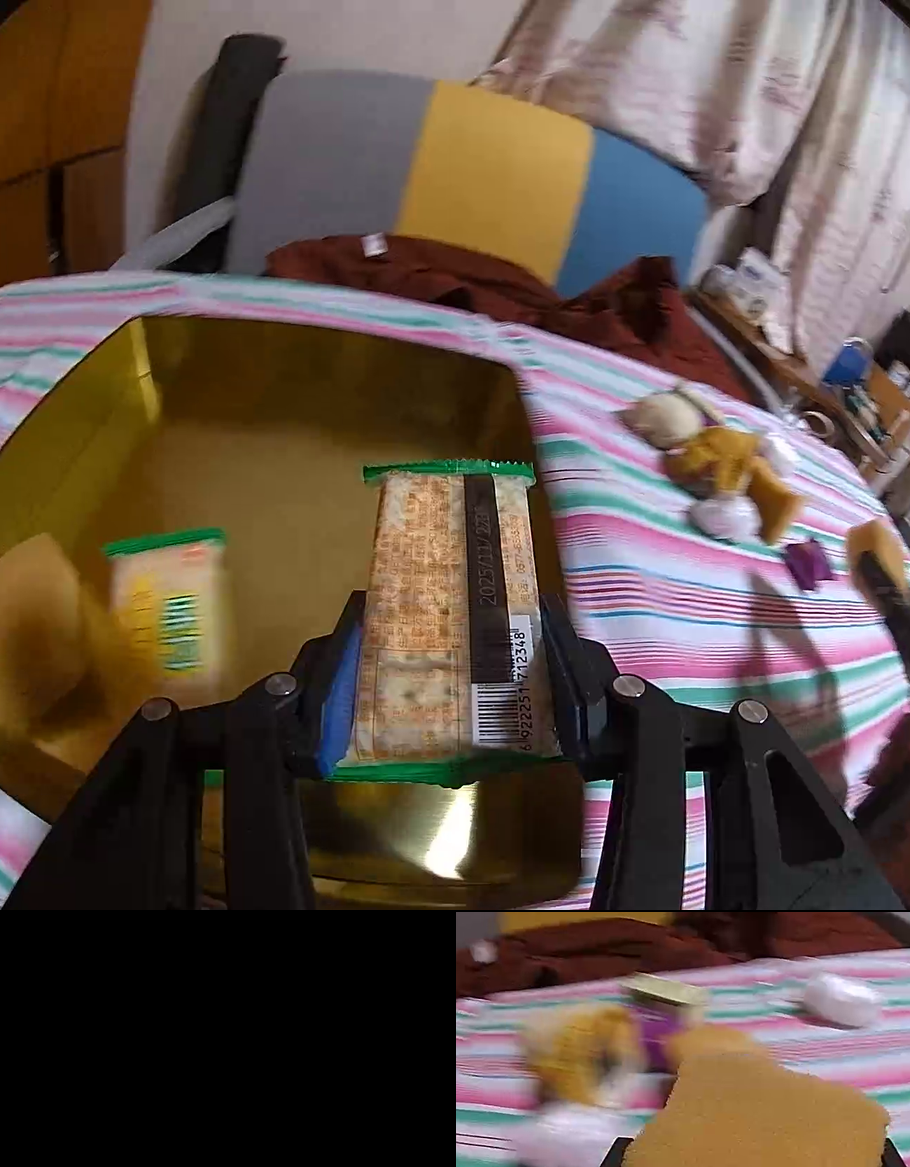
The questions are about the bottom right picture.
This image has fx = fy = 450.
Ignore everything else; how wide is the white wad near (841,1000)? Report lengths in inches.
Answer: Maybe 1.6 in.
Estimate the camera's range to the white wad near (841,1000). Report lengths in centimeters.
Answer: 35.8 cm.
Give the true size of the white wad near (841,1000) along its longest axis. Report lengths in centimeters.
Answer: close to 6.6 cm
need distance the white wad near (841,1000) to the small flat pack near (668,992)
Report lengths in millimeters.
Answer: About 142 mm, straight-line.
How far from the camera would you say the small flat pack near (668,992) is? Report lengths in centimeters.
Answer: That's 36.1 cm.
